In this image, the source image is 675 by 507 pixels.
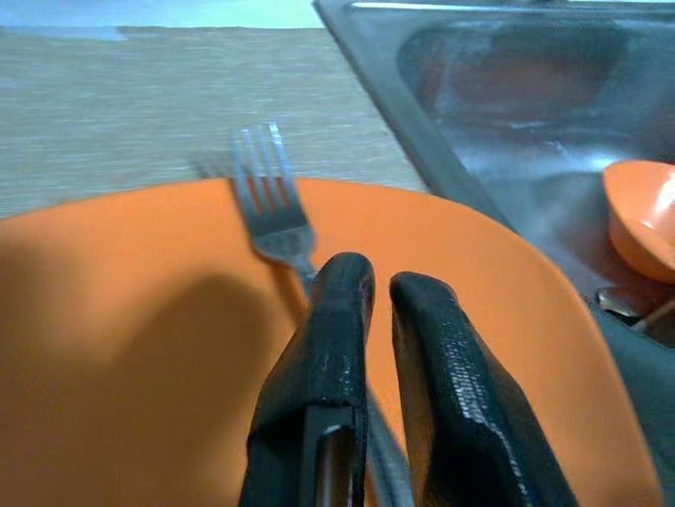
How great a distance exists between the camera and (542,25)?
16.61 inches

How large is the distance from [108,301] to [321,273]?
87 mm

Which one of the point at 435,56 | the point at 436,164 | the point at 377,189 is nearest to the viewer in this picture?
the point at 377,189

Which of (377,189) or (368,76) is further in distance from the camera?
(368,76)

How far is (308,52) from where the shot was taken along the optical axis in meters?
0.305

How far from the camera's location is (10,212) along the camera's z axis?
173 mm

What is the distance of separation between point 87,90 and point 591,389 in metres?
0.280

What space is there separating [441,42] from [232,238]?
0.316 m

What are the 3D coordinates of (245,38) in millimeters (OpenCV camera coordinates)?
(-69, -154, 306)

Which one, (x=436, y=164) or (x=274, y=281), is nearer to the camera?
(x=274, y=281)

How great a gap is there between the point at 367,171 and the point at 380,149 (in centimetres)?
2.2

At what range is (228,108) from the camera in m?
0.246

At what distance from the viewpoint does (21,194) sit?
0.182 m

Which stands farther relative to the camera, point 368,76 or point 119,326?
point 368,76

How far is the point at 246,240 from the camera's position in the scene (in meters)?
0.166

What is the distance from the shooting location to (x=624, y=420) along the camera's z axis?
0.131 meters

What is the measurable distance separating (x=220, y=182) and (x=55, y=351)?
86 millimetres

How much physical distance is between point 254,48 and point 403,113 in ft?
0.386

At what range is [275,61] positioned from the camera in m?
0.291

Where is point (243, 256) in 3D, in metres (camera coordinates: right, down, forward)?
(-0.037, 0.001, 0.161)

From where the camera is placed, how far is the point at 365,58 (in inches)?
12.22

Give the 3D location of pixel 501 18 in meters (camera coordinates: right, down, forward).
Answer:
(0.153, -0.224, 0.406)

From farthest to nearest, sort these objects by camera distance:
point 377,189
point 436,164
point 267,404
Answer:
1. point 436,164
2. point 377,189
3. point 267,404
